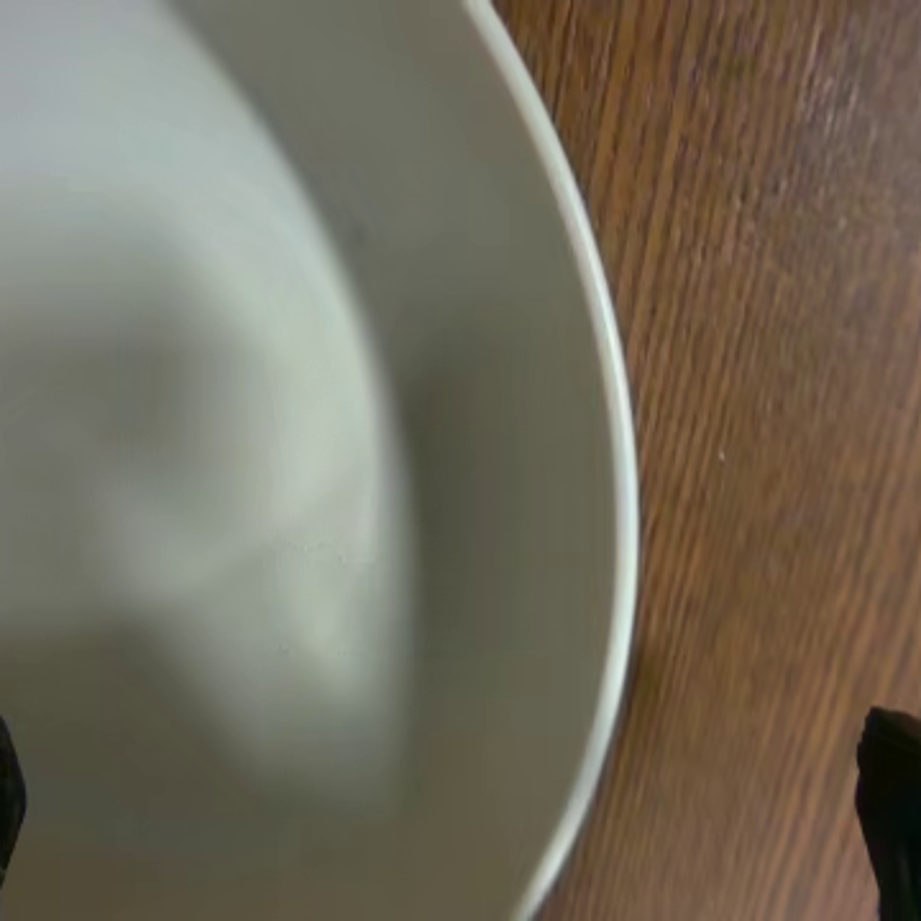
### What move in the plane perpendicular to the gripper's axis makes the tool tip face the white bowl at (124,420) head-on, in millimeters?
left 53, up 16

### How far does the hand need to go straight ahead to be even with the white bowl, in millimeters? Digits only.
64

